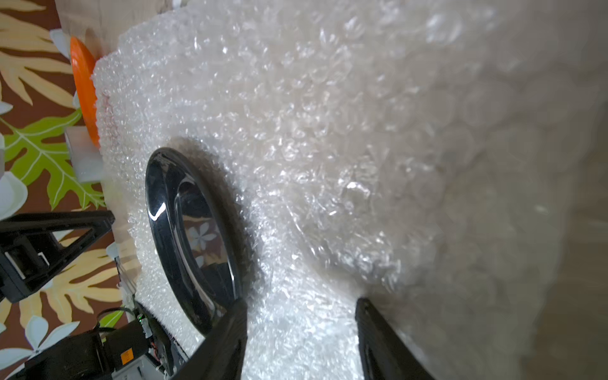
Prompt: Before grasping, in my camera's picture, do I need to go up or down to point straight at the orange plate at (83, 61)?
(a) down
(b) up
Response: b

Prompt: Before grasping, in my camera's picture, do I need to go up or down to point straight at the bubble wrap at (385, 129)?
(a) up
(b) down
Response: a

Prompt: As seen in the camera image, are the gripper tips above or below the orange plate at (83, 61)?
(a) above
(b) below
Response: b

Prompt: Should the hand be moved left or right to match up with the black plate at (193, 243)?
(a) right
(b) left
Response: b

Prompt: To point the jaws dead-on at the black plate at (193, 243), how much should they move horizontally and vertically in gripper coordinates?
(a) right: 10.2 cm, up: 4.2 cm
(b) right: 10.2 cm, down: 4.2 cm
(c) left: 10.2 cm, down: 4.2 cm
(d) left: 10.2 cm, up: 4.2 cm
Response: c

